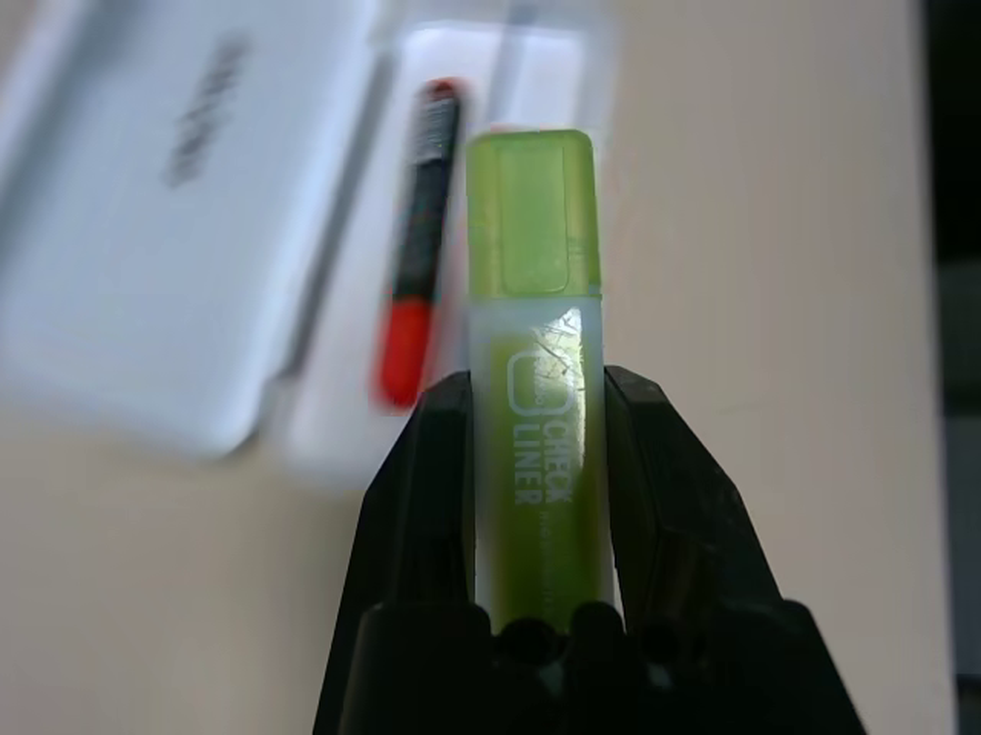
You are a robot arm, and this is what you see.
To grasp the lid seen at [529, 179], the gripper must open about 2.3 centimetres.
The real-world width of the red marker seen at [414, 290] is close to 1.2 centimetres.
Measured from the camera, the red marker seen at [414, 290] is 19.4 centimetres away.
